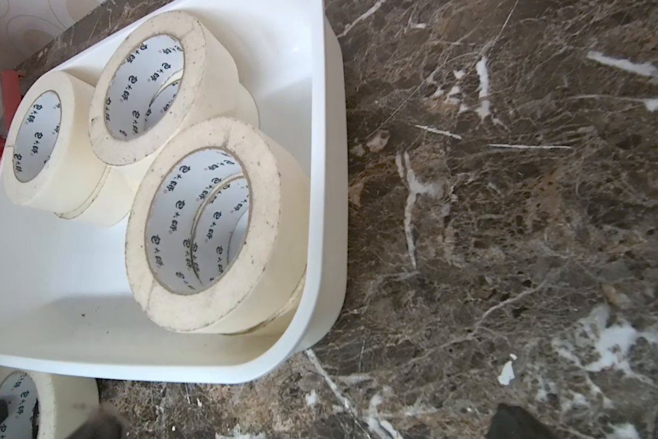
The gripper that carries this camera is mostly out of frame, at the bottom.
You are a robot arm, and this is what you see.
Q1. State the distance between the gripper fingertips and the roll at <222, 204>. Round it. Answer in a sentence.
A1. Distance from the claw tips to the roll at <222, 204> is estimated at 19 centimetres.

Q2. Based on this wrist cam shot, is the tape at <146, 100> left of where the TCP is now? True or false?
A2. true

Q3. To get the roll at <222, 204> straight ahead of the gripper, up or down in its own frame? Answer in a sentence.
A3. In gripper coordinates, the vertical direction toward the roll at <222, 204> is down.

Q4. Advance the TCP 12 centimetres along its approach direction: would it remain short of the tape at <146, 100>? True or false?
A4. true

